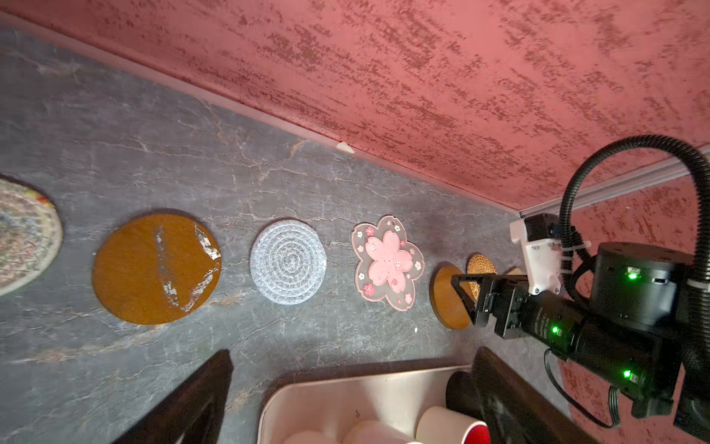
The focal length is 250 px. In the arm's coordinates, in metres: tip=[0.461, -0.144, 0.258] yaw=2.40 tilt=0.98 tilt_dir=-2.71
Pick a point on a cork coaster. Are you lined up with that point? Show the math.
Cork coaster: pixel (159, 259)
Going straight down, the gripper lands at: (246, 343)
Error right in the picture ≈ -0.101 m
Error up in the picture ≈ 0.077 m
Picture right, in the arm's axes = (cos(yaw), sin(yaw)) = (cos(2.40), sin(2.40)) = (-0.737, 0.675)
Picture up, in the arm's axes = (-sin(yaw), cos(yaw)) = (-0.675, -0.737)
Move = error right * picture right + error up * picture up = -0.101 * (-0.737, 0.675) + 0.077 * (-0.675, -0.737) = (0.022, -0.125) m
Target = tip + move = (0.461, -0.144) + (0.022, -0.125) = (0.483, -0.269) m
Length of the move = sqrt(0.022^2 + (-0.125)^2) = 0.127 m
Lined up (within 0.02 m)? 0.127 >= 0.02, so no
